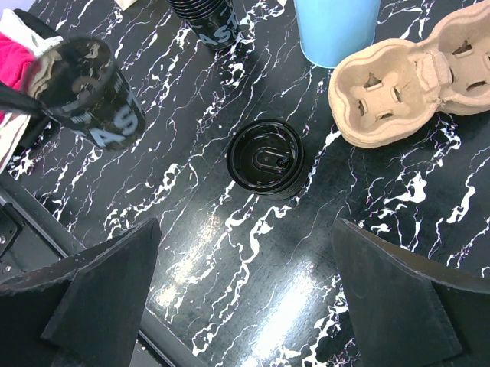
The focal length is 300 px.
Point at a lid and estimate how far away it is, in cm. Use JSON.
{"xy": [266, 156], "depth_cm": 35.7}
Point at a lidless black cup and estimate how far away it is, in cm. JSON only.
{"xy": [101, 114], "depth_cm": 26.4}
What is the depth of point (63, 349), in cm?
7.3
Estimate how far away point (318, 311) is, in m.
0.379
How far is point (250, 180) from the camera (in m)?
0.353
